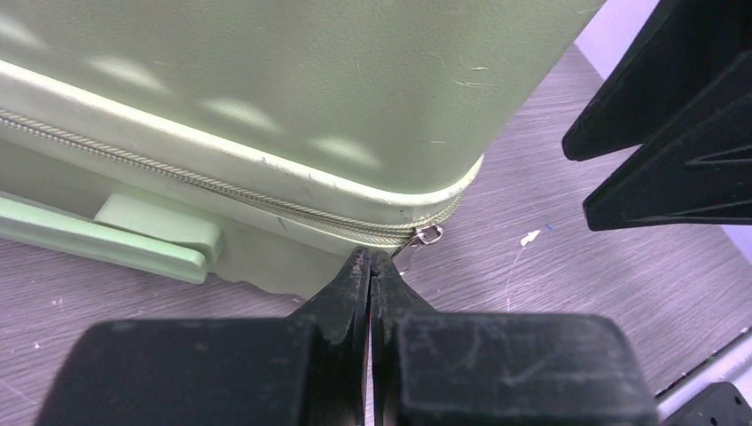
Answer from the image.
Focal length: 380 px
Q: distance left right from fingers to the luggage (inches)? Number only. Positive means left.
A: 1.5
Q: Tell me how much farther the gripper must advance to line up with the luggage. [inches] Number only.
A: 0.4
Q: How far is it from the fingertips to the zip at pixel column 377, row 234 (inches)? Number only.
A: 0.7
